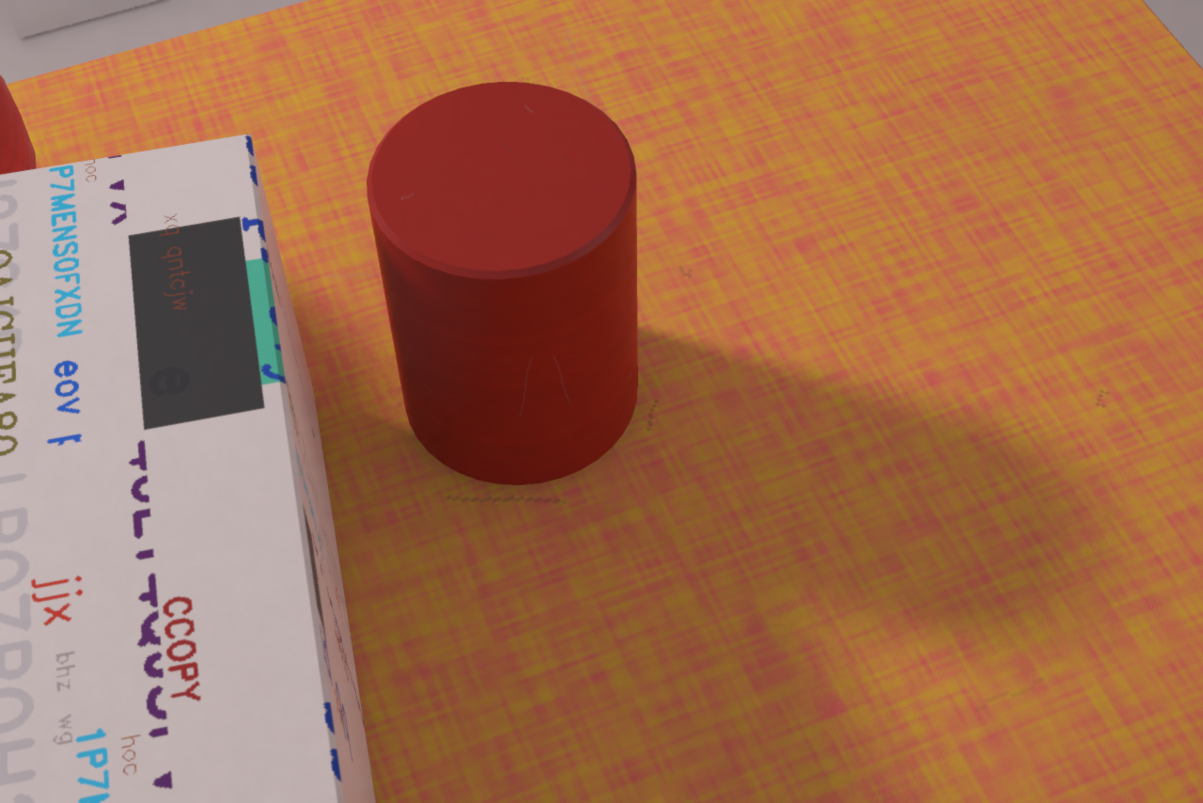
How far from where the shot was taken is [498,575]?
1.089ft

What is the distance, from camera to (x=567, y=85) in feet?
1.336

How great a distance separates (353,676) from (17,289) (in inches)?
3.34

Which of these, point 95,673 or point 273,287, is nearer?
point 95,673

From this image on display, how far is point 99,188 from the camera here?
29.2 centimetres

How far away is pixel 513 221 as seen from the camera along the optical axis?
30.1 centimetres

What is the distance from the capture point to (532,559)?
1.095 ft

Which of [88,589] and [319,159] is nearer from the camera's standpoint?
[88,589]

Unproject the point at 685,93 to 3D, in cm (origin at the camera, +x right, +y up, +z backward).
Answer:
(1.9, 6.8, -40.5)

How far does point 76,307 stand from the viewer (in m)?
0.278

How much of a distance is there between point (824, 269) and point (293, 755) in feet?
0.588

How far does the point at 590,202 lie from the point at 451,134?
29 millimetres

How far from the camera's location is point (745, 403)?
13.93 inches

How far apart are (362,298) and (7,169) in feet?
0.244

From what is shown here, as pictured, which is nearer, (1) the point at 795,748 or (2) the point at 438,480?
(1) the point at 795,748

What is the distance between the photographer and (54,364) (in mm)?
271

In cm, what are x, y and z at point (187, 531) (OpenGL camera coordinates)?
(-5.7, -1.8, -25.3)

